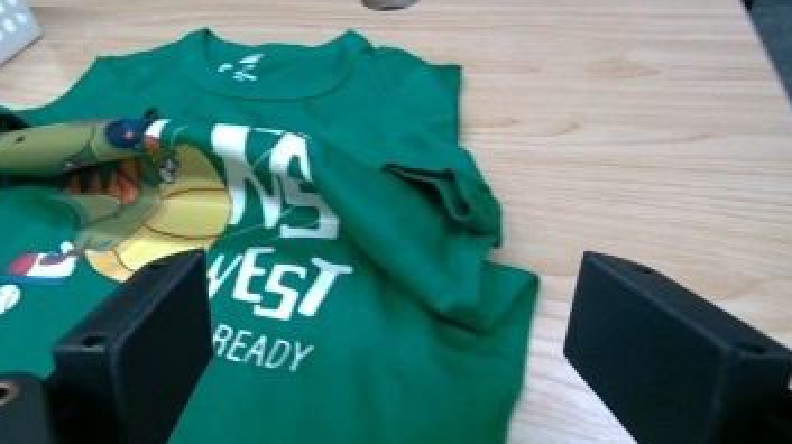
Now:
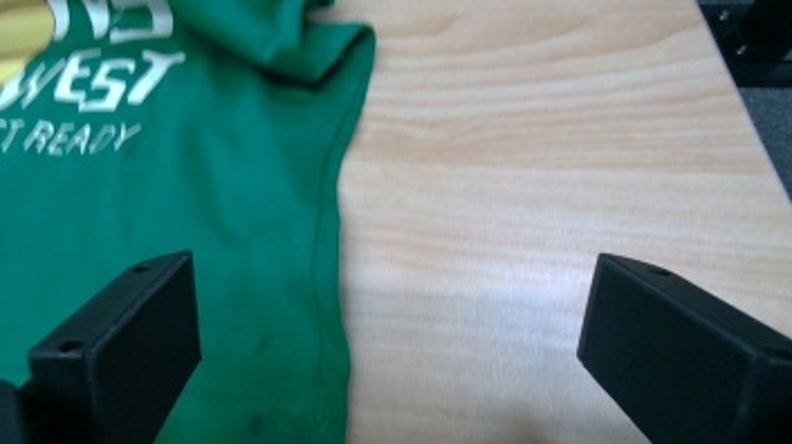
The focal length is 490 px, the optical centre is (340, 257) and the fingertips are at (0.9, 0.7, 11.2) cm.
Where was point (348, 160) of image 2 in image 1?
[513, 422]
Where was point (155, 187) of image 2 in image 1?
[329, 422]
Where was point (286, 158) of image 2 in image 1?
[454, 412]
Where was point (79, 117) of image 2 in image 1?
[256, 324]
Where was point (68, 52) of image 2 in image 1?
[245, 246]
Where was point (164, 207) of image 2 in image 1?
out of view
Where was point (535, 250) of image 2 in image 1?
out of view
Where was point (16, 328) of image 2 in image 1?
out of view
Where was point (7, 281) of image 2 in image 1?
out of view
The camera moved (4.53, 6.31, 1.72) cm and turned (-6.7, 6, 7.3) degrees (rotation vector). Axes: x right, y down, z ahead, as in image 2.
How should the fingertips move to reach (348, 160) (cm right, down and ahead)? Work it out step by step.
In image 1: (513, 422)
Lens distortion: small
Corrected for the turn = (513, 422) rotated by (6.7, -6, -7.3) degrees = (468, 338)
Parallax in y = 338 − 160 = 178 px
Pixels from centre = 338 − 257 = 81 px
Depth = (focal length × move down − pixels from centre × move ahead) / parallax = (490 × 6.31 − 81 × 1.72) / 178 = (3091.9 − 139.32) / 178 = 2952.58 / 178 = 16.6 cm
Right of the camera = (x − centre x) × depth / focal length = (348 − 340) × 16.6 / 490 = 0.3 cm
Down from the camera = (y − centre y) × depth / focal length = (160 − 257) × 16.6 / 490 = -3.3 cm
From the fingertips = (right, down, depth) − fingertips = (0.3, -3.3, 16.6) − (0.9, 0.7, 11.2) = (-0.6, -4.0, 5.4) cm
Would the fingertips close on that exact spot? no
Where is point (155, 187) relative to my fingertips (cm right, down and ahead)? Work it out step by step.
In image 1: (329, 422)
Lens distortion: small
Corrected for the turn = (329, 422) rotated by (6.7, -6, -7.3) degrees = (296, 364)
Parallax in y = 364 − 187 = 177 px
Pixels from centre = 364 − 257 = 107 px
Depth = (focal length × move down − pixels from centre × move ahead) / parallax = (490 × 6.31 − 107 × 1.72) / 177 = (3091.9 − 184.04) / 177 = 2907.86 / 177 = 16.4 cm
Right of the camera = (x − centre x) × depth / focal length = (155 − 340) × 16.4 / 490 = -6.2 cm
Down from the camera = (y − centre y) × depth / focal length = (187 − 257) × 16.4 / 490 = -2.3 cm
From the fingertips = (right, down, depth) − fingertips = (-6.2, -2.3, 16.4) − (0.9, 0.7, 11.2) = (-7.1, -3.0, 5.2) cm
Would the fingertips close on that exact spot? no
